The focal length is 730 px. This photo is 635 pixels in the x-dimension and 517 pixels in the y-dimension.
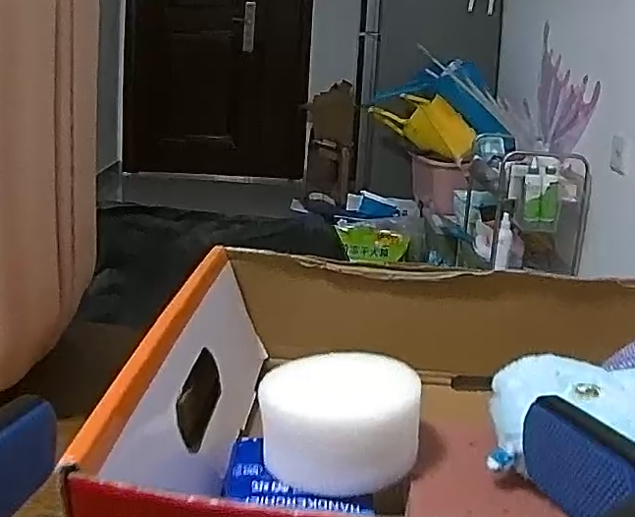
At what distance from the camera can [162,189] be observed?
439.8 cm

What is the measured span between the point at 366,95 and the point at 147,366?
2.69 metres

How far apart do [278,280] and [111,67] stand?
4.14m

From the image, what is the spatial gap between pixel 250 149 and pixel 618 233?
3.23m

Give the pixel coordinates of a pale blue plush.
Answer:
(571, 387)

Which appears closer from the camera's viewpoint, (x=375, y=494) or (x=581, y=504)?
(x=581, y=504)

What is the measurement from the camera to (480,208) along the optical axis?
2113 millimetres

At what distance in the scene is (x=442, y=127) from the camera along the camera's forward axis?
245.0 cm

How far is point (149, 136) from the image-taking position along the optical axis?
458.9cm

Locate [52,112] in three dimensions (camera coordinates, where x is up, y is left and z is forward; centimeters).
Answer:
(6.8, 12.4, 32.5)

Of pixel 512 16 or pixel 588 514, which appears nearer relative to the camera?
pixel 588 514

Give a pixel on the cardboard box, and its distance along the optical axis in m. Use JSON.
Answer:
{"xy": [139, 353], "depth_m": 0.254}

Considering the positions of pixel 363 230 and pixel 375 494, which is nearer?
pixel 375 494

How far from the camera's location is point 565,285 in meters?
0.38

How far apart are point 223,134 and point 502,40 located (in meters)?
2.28

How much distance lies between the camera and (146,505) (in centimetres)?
17.6

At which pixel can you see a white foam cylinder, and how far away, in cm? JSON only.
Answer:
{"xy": [341, 422], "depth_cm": 24.6}

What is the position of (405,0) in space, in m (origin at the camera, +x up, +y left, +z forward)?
(0.995, -0.348, 2.721)

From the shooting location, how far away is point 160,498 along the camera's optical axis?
176 millimetres

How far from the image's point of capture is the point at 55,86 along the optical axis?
1.058 feet
